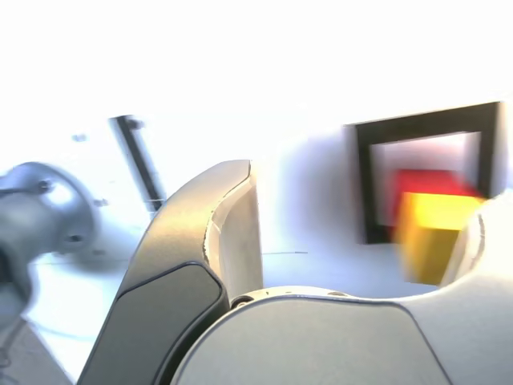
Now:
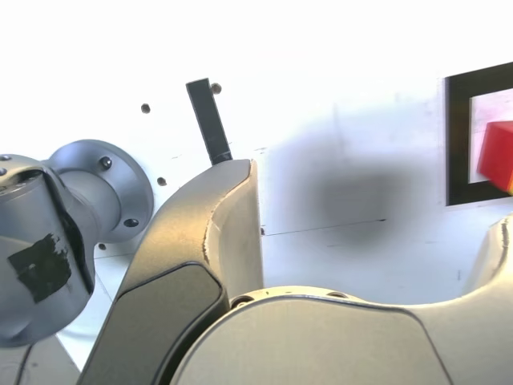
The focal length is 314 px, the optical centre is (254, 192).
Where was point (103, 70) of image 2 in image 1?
[40, 102]
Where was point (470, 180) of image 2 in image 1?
[378, 222]
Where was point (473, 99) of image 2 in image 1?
[374, 146]
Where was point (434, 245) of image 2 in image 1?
[353, 278]
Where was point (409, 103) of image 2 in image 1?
[316, 147]
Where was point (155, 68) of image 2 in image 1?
[83, 103]
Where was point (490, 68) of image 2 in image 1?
[390, 118]
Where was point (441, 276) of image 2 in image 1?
hidden
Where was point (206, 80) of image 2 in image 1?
[125, 117]
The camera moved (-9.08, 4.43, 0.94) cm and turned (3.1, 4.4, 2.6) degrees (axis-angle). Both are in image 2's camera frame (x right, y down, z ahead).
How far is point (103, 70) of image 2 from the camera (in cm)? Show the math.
Same point in image 1: (40, 102)
Lens distortion: small
Without the rotation = (40, 102) rotated by (-3.1, -4.4, -2.6) degrees = (2, 126)
Disparity in x = 2 - 103 = -101 px
Pixels from centre = 2 - 254 = -252 px
Depth = (focal length * move right - pixels from centre * move ahead) / disparity = (314 * (-9.08) - (-252) * 0.94) / (-101) = (-2851.12 - (-236.88)) / (-101) = -2614.24 / (-101) = 25.9 cm
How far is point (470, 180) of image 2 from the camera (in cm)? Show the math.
Same point in image 1: (378, 222)
Lens distortion: small
Without the rotation = (378, 222) rotated by (-3.1, -4.4, -2.6) degrees = (353, 233)
Disparity in x = 353 - 470 = -117 px
Pixels from centre = 353 - 254 = 99 px
Depth = (focal length * move right - pixels from centre * move ahead) / disparity = (314 * (-9.08) - 99 * 0.94) / (-117) = (-2851.12 - 93.06) / (-117) = -2944.18 / (-117) = 25.2 cm
